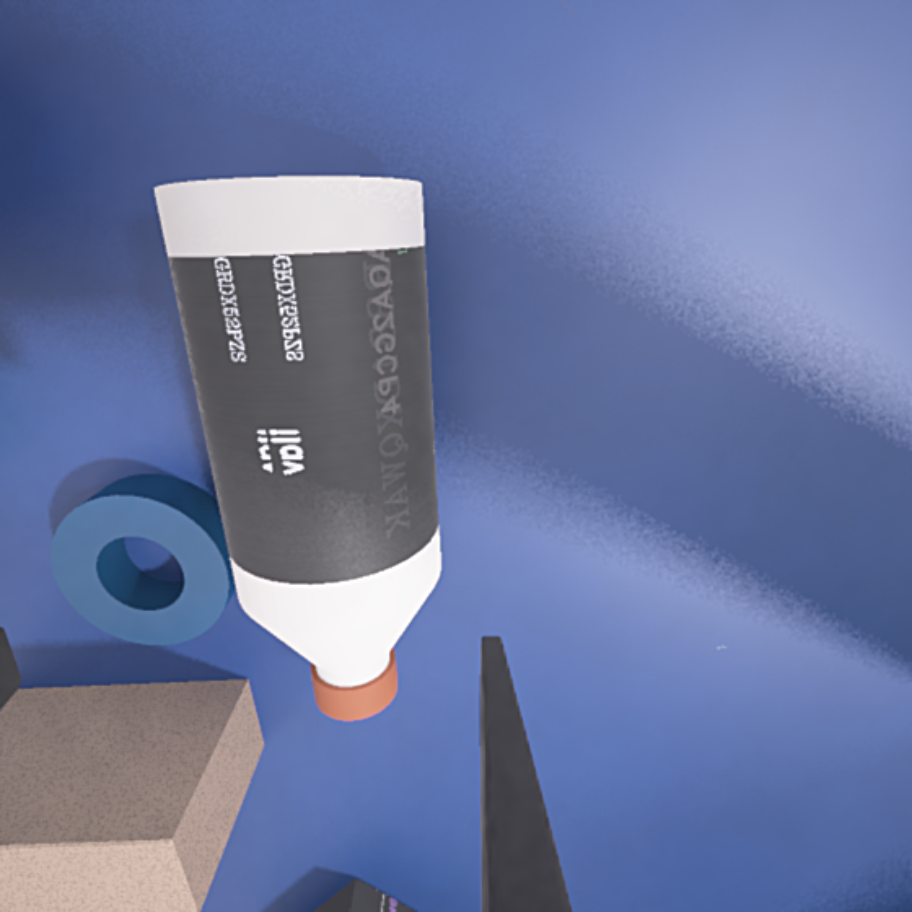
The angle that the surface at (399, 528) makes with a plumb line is 44°.
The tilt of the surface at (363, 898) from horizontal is 90°.
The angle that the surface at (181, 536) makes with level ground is 0°.
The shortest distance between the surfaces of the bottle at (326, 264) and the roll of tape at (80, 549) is 1.6 cm.
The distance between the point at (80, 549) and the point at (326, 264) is 15.3 cm.
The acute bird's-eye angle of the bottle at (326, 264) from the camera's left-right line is 88°.
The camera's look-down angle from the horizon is 68°.
